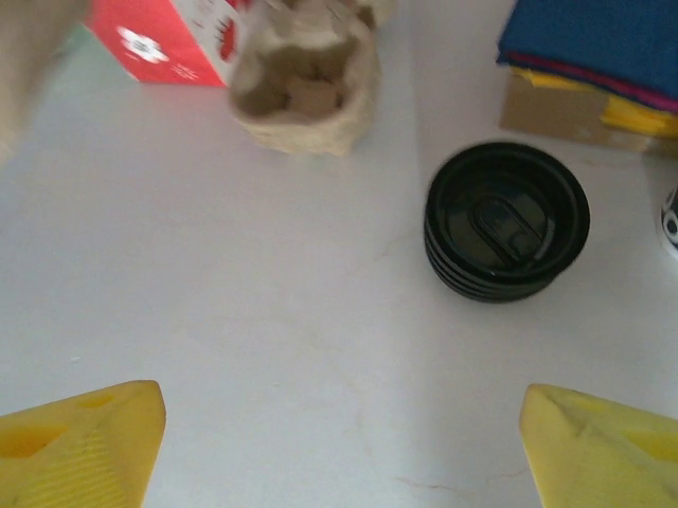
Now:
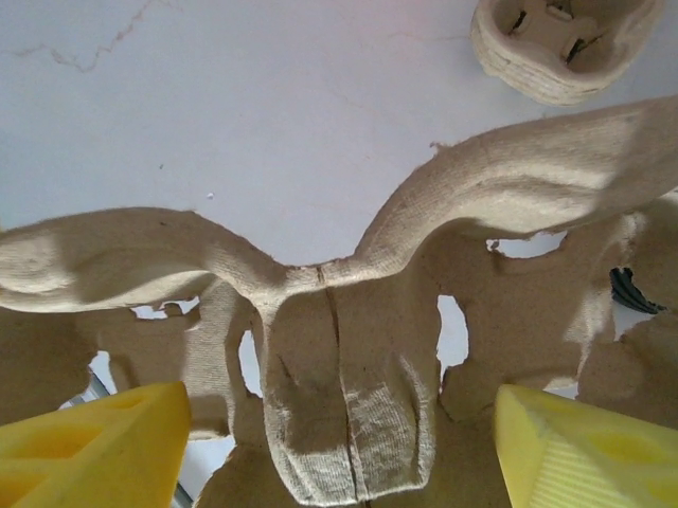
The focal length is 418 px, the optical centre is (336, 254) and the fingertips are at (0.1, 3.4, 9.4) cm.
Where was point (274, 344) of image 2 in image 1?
out of view
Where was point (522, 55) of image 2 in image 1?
[270, 125]
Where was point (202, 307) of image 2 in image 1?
out of view
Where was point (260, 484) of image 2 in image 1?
out of view
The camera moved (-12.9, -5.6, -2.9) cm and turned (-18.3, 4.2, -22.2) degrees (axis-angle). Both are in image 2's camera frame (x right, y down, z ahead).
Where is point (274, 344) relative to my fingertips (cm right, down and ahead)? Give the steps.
Match in image 1: out of view, so can't triangulate
Depth ≈ 9.1 cm
Right of the camera = (x − centre x) × depth ÷ focal length = (274 − 336) × 9.1 ÷ 418 = -1.3 cm
Down from the camera = (y − centre y) × depth ÷ focal length = (344 − 254) × 9.1 ÷ 418 = 2.0 cm
From the fingertips = (right, down, depth) − fingertips = (-1.3, 2.0, 9.1) − (0.1, 3.4, 9.4) = (-1.4, -1.4, -0.3) cm
Would the fingertips close on that exact spot? maybe
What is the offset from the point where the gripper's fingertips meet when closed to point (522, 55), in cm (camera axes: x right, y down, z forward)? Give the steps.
Match in image 1: (270, 125)
Lens distortion: small
Without the rotation = (270, 125) rotated by (18.3, -4.2, 22.2) degrees = (317, -69)
Disparity in x = 317 − 522 = -205 px
Pixels from centre = 317 − 336 = -19 px
Depth = (focal length × move right − pixels from centre × move ahead) ÷ disparity = (418 × (-12.9) − (-19) × (-2.9)) ÷ (-205) = (-5392.2 − 55.1) ÷ (-205) = -5447.3 ÷ (-205) = 26.6 cm
Right of the camera ≈ 12.0 cm
Down from the camera ≈ -12.8 cm
From the fingertips = (right, down, depth) − fingertips = (12.0, -12.8, 26.6) − (0.1, 3.4, 9.4) = (11.9, -16.2, 17.2) cm
Would the fingertips close on that exact spot? no
